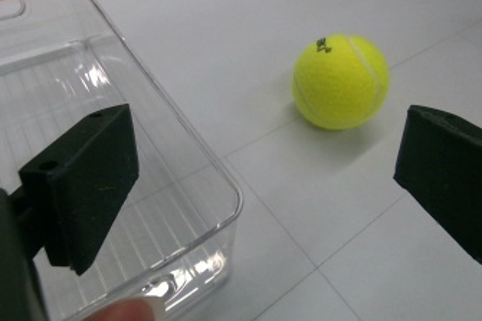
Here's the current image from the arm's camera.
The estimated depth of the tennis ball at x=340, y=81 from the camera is 0.193 meters.
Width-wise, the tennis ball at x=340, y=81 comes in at 0.064 meters.
